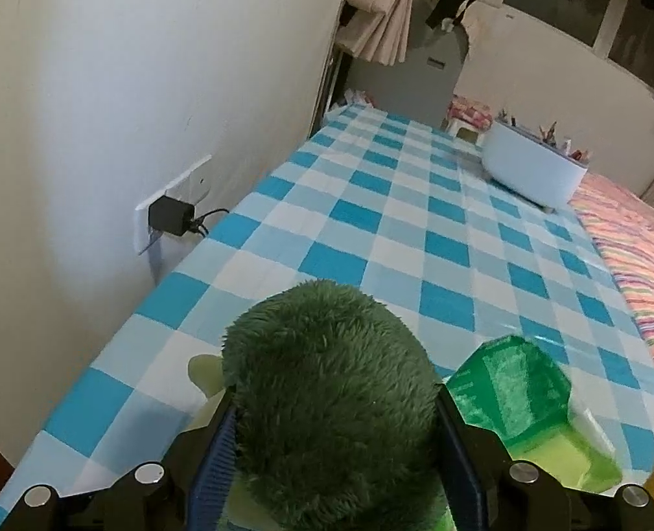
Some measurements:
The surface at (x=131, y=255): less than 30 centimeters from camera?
no
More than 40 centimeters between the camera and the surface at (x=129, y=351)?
no
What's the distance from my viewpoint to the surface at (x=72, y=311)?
47.0 centimeters
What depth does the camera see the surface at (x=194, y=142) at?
68.6 centimeters
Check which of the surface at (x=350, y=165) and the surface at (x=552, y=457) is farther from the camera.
the surface at (x=350, y=165)
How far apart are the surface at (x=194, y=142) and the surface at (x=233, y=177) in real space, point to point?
26.9 centimeters
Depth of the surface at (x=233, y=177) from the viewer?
95.4 centimeters
